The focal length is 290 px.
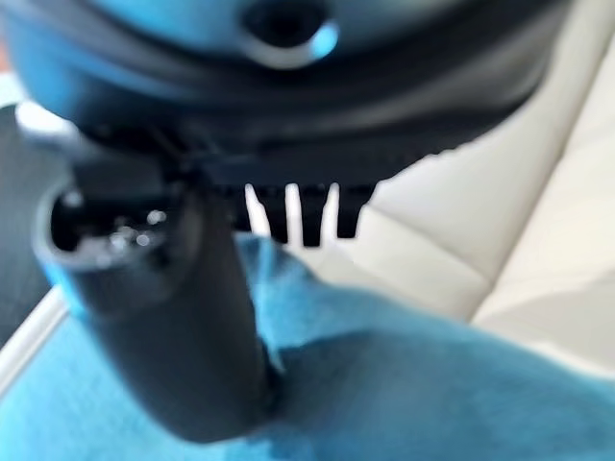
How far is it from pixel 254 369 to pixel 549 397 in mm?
102

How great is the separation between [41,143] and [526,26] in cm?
8.8

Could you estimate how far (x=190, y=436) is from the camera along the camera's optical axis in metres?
0.099

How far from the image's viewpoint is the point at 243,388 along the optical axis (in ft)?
0.304

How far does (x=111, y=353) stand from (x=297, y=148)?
6.7 centimetres

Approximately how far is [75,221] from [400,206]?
351mm

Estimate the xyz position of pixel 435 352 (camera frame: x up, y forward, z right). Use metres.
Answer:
(-0.044, 0.112, 0.050)

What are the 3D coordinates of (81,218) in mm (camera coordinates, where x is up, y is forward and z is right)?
(5, 65, -50)

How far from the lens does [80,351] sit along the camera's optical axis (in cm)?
14.1

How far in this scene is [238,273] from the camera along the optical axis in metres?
0.078

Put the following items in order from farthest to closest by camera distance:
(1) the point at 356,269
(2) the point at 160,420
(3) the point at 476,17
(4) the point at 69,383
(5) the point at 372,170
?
(1) the point at 356,269 → (4) the point at 69,383 → (2) the point at 160,420 → (5) the point at 372,170 → (3) the point at 476,17

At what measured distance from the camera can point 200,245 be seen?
0.212ft

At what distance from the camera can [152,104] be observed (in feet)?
0.158

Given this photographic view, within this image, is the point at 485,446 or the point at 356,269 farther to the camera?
the point at 356,269

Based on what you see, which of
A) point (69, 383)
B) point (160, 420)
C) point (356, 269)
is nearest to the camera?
point (160, 420)

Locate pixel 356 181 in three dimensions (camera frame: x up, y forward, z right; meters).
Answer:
(0.014, 0.071, 0.012)

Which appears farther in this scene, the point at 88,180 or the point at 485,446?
the point at 485,446

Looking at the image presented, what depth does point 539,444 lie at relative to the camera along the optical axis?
97mm

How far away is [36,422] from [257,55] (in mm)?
190

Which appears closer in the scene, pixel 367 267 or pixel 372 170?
pixel 372 170

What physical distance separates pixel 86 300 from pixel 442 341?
11.5 centimetres

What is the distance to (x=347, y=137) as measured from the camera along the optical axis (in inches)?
2.20

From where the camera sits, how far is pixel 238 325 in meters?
0.081
